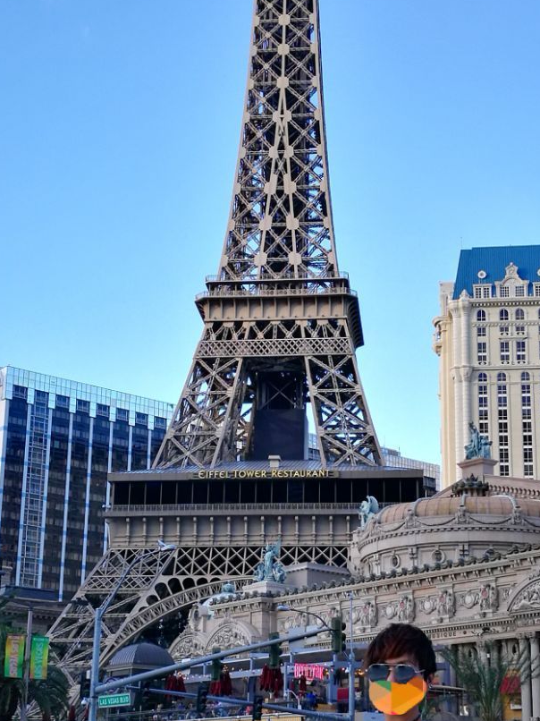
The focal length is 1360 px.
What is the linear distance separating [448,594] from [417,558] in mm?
5828

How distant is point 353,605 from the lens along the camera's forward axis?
73.9 meters

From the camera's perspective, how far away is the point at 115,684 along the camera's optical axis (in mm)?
44505

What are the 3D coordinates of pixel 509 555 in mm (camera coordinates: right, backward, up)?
(12202, -68819, -9967)

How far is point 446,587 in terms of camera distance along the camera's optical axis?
2763 inches

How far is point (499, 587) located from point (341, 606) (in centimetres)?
1019

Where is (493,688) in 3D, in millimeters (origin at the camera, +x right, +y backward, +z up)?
(9914, -59610, -14596)

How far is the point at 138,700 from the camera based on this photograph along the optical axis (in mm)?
67060

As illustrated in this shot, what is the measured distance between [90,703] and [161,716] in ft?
51.9

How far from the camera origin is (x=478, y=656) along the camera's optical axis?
64.6 m

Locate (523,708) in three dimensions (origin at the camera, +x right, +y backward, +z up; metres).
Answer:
(11.88, -62.76, -16.31)

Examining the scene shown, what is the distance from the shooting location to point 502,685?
198ft

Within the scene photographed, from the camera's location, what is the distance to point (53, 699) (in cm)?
5796

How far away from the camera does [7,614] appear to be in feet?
253

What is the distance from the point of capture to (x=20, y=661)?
44760mm
